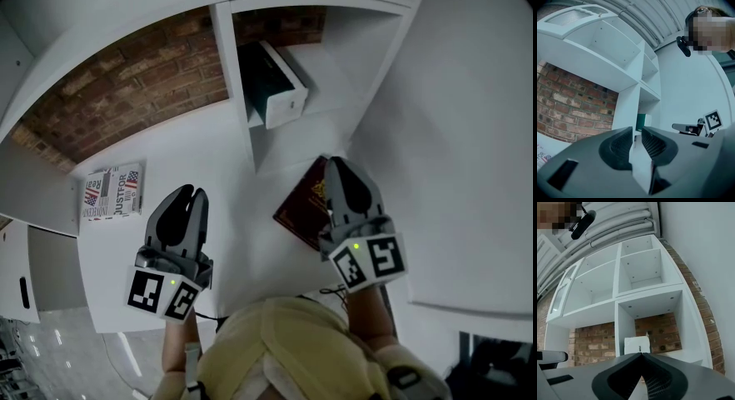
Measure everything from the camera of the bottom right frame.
Depth check: is the pack at (636, 345) in front of the spot at (592, 330) from the camera's point of view?

Yes

Quick one: depth of the spot at (714, 291)? Use a full sentence.

The spot at (714, 291) appears at a camera distance of 0.378 metres.

I wonder if the spot at (643, 324) is further away from the camera than the spot at (615, 302).

Yes

Could you check if the spot at (614, 300) is closer to the camera than 0.6 metres?

Yes

Along the viewing direction, how far away is the spot at (610, 337)? Use a full sentence.

From the viewpoint of this photo, the spot at (610, 337) is 0.557 metres away.

